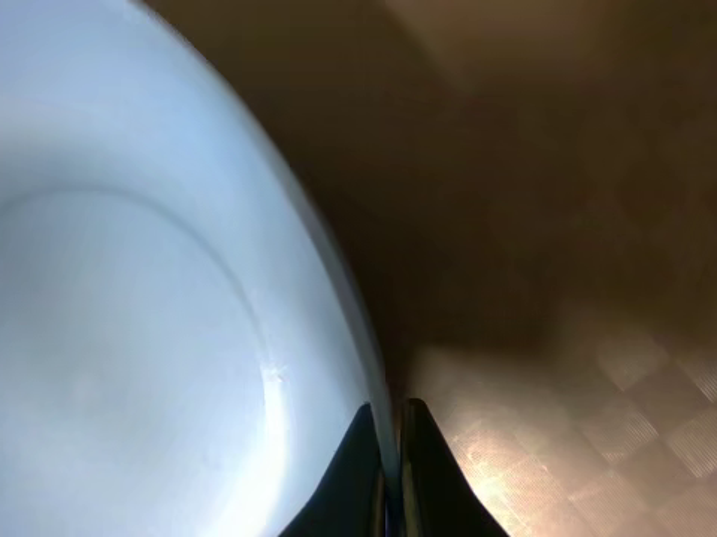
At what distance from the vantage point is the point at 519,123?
4.22 inches

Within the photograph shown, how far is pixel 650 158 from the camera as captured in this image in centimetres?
10.0

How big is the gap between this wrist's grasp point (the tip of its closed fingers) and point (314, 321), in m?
0.04

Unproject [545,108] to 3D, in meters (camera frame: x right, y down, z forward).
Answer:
(0.042, -0.036, 0.105)

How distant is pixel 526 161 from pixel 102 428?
0.14 meters

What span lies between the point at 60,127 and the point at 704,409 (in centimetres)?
17.2

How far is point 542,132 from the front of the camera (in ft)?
0.35

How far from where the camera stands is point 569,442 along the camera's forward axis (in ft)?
0.36

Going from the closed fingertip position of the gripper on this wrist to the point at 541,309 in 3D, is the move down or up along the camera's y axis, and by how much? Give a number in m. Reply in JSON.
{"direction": "up", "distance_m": 0.025}

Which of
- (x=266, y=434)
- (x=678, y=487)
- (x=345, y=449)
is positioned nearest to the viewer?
(x=345, y=449)

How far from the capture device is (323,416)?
0.402 ft

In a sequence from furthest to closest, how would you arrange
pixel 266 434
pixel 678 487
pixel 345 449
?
pixel 266 434 → pixel 678 487 → pixel 345 449

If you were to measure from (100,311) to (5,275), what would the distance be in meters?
0.03

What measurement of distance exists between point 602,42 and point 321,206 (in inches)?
2.87

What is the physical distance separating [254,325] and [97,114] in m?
0.07

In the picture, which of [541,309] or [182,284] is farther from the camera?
[182,284]

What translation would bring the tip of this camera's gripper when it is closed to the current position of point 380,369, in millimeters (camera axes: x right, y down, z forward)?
(1, -9, 27)

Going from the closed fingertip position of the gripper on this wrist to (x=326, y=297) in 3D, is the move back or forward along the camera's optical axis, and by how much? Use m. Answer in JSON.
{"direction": "forward", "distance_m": 0.024}

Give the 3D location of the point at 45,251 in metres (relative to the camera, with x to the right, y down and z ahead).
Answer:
(-0.088, -0.005, 0.140)

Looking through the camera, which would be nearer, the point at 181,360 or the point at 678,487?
the point at 678,487

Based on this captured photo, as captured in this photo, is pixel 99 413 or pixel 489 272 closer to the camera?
pixel 489 272

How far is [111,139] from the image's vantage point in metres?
0.13

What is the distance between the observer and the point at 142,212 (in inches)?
5.13

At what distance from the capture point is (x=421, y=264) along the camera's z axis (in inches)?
4.57

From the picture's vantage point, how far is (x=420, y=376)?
0.390 ft

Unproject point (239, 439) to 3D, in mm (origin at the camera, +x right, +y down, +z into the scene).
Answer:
(-31, 45, 129)
